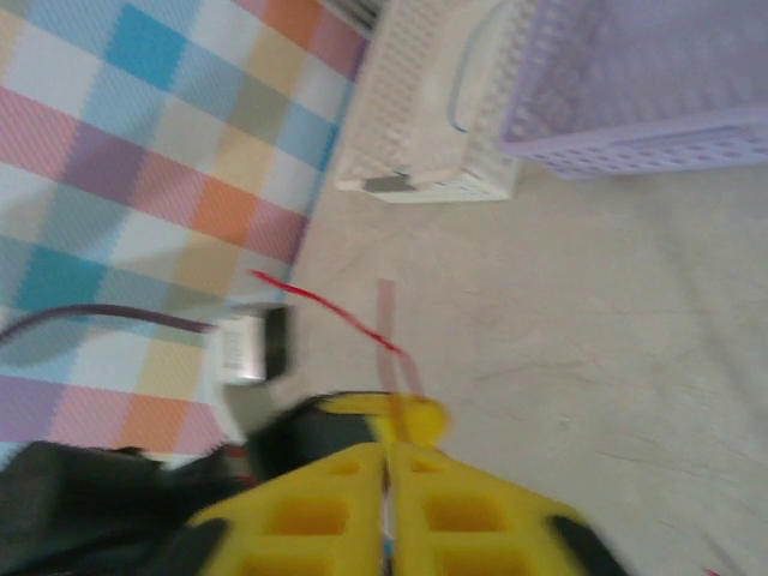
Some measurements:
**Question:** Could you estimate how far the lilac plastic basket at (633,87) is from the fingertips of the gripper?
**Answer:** 40.3 cm.

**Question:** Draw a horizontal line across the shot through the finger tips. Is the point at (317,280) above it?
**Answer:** Yes.

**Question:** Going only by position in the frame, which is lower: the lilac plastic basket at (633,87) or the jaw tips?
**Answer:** The jaw tips.

